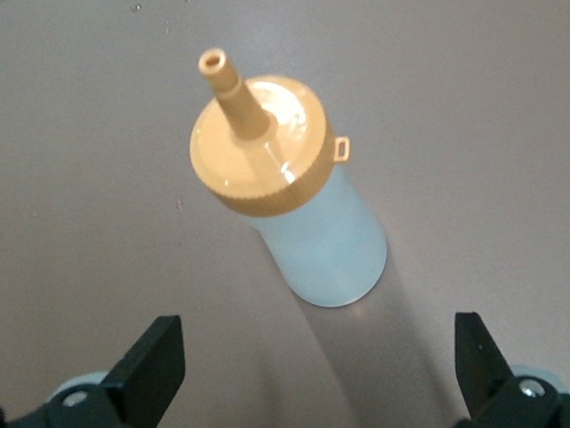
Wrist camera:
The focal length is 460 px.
Which is the narrower of the two in the real world, the orange cap at [265, 147] or the nozzle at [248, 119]?
Answer: nozzle
how far and which way, in camera directions (left/right, up/down, forward/back), is the orange cap at [265, 147] from the nozzle at [248, 119]? Answer in cm. Roughly is fine.
Answer: 0 right / 1 down / 1 forward
